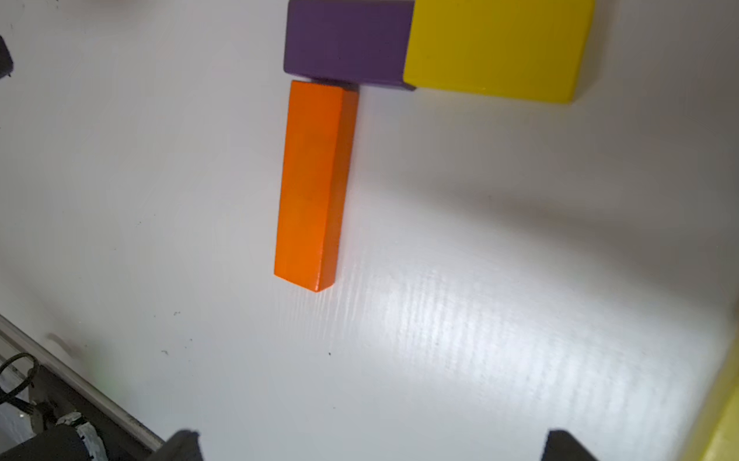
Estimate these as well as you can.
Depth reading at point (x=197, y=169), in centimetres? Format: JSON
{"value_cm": 22.6}
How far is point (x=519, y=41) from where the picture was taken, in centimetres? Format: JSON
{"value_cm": 13.4}
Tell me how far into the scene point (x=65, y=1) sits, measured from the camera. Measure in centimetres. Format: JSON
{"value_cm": 26.3}
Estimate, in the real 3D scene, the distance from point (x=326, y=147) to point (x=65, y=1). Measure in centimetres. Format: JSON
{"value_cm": 23.2}
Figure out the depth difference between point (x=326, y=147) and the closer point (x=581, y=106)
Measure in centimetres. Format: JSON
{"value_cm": 3.7}
